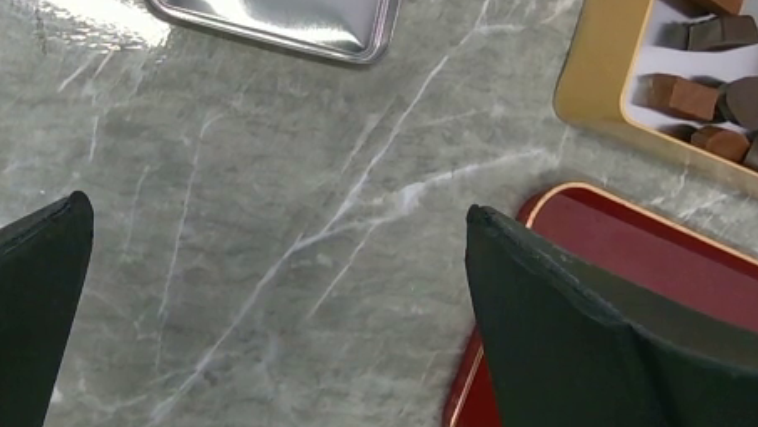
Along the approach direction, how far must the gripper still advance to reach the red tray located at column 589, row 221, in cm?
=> 11.9 centimetres.
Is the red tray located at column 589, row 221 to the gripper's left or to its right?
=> Right.
